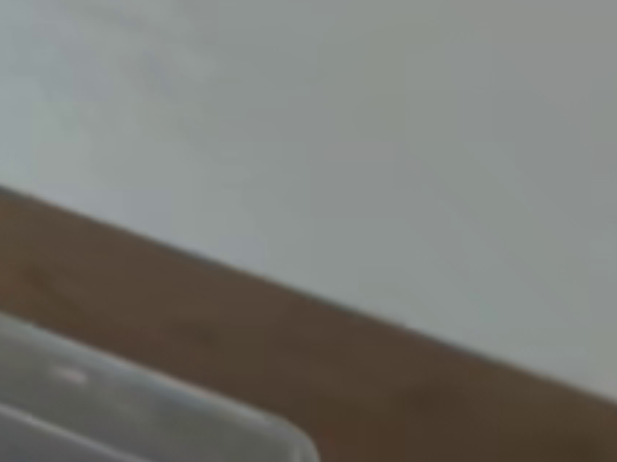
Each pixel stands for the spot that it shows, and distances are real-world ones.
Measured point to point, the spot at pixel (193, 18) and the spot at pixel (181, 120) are six centimetres apart.
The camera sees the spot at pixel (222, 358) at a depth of fifty-three centimetres.
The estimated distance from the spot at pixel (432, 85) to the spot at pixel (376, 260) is twelve centimetres.
